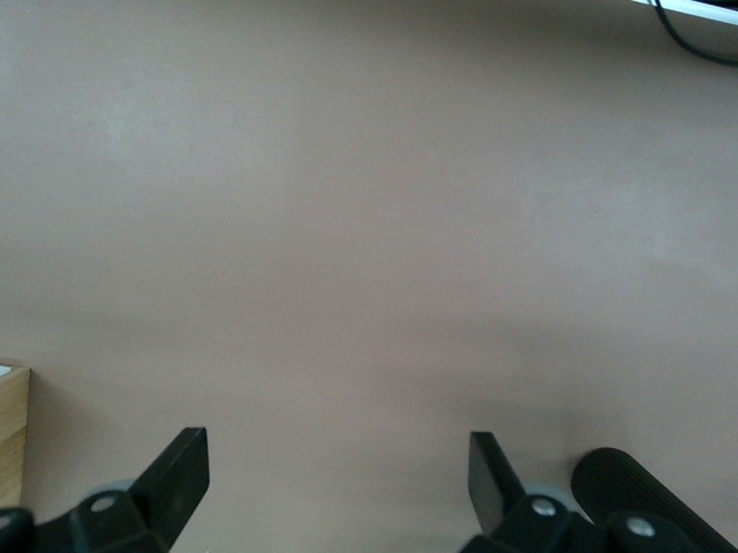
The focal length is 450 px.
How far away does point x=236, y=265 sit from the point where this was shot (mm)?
529
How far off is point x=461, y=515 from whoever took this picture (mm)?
596
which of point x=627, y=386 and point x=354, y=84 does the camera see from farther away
point x=627, y=386
